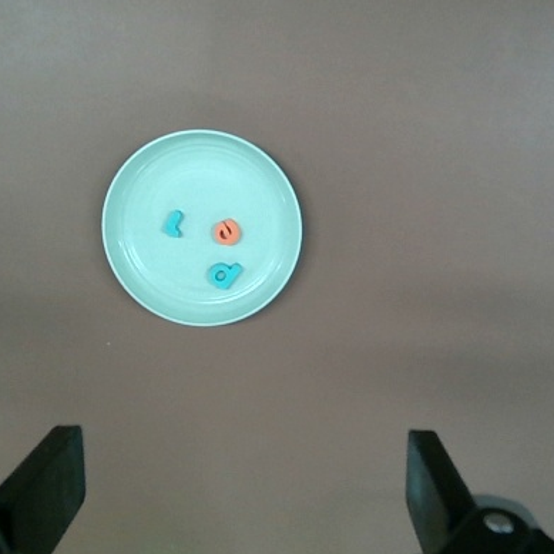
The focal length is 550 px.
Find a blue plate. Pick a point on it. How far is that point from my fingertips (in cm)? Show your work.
Where the fingertips would meet: pixel (250, 442), depth: about 16.4 cm
Blue plate: pixel (190, 181), depth: about 55.8 cm
Ahead = object depth - fingertip depth = 55.8 - 16.4 = 39.4 cm
Right of the fingertips: about -8.7 cm
Down from the fingertips: about -12.0 cm
Total distance = sqrt(ahead^2 + right^2 + down^2) = sqrt(39.4^2 + (-8.7)^2 + (-12.0)^2) = 42.1 cm
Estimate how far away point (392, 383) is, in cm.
60.3
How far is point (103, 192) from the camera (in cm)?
56.7
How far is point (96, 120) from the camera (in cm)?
55.3
